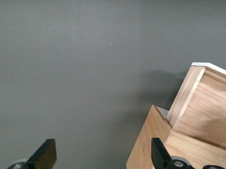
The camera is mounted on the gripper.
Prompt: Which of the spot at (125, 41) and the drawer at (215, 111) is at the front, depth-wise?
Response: The drawer at (215, 111)

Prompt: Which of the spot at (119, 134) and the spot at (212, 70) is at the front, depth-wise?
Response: The spot at (212, 70)

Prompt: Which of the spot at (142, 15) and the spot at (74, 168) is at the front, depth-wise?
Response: The spot at (142, 15)

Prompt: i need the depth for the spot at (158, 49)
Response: Around 539 millimetres

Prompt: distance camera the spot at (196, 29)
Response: Around 522 millimetres

